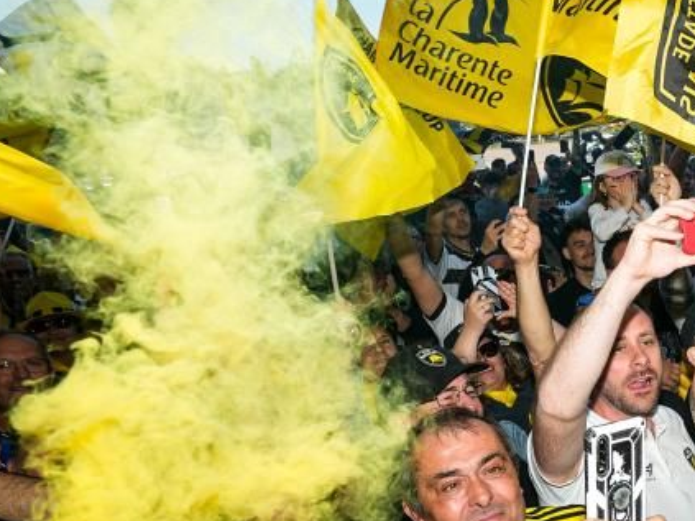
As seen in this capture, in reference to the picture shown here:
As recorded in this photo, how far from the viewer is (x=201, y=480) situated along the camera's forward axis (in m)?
2.95

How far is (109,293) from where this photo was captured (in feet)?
11.8

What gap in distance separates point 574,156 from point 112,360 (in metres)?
23.1

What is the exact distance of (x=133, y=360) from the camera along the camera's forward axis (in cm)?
303

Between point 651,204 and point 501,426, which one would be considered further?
point 651,204

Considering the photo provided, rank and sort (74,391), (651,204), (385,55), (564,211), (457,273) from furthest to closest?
(564,211) → (651,204) → (457,273) → (385,55) → (74,391)

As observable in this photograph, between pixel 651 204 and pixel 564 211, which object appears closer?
pixel 651 204

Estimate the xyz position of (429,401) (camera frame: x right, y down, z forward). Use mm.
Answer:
(369, 606, 4082)

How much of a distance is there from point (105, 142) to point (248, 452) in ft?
3.72

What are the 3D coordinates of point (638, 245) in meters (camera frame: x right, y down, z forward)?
(1.03, -0.04, 3.17)

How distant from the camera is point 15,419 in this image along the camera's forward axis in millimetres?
3097

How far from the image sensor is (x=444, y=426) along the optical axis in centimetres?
330

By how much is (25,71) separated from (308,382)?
184 centimetres

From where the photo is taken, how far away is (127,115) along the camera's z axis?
10.9 feet

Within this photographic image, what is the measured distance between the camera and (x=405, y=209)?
4.69m

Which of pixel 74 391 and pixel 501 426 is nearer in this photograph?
pixel 74 391

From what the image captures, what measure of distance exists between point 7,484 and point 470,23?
4.29 m

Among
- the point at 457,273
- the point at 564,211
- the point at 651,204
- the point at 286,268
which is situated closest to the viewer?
the point at 286,268

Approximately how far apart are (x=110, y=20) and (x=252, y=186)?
71cm

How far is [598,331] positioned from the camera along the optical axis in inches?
123

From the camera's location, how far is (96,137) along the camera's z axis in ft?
11.1

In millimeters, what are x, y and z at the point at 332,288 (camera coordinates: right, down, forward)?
(-43, 120, 4379)

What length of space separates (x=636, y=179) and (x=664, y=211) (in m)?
6.52
